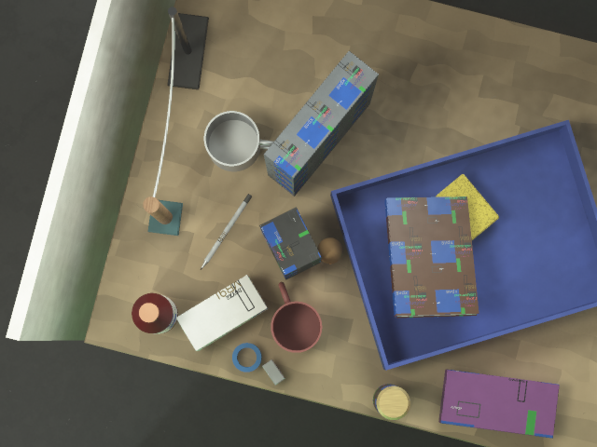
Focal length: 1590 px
> At what distance from the camera does the box at [321, 124] appear? Answer in a sentence.
The box at [321, 124] lies at roughly 2.33 meters from the camera.
> which is nearer, the spot at [448, 285] or the spot at [280, 418]
Answer in a sentence.
Out of the spot at [448, 285] and the spot at [280, 418], closest to the camera is the spot at [448, 285].
> Checking: how far is the pen at [227, 230] from my camera right now? Answer in a sentence.
Along the camera's viewing axis, the pen at [227, 230] is 2.61 meters out.
